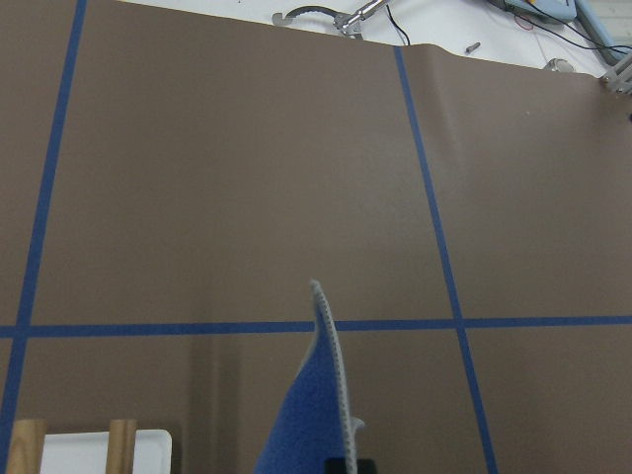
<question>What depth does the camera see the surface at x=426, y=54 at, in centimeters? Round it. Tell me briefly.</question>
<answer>The estimated depth of the surface at x=426, y=54 from the camera is 65cm.</answer>
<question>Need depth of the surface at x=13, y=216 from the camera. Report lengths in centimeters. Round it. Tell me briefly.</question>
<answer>Looking through the camera, the surface at x=13, y=216 is about 40cm away.</answer>
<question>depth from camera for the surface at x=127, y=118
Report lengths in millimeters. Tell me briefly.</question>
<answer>The surface at x=127, y=118 sits 479mm from the camera.</answer>
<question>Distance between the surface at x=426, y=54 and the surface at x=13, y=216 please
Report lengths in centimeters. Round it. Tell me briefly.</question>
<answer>The surface at x=426, y=54 and the surface at x=13, y=216 sit about 55cm from each other.</answer>
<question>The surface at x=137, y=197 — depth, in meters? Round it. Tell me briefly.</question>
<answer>The depth of the surface at x=137, y=197 is 0.44m.</answer>
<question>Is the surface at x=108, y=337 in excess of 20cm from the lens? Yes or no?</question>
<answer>Yes.</answer>
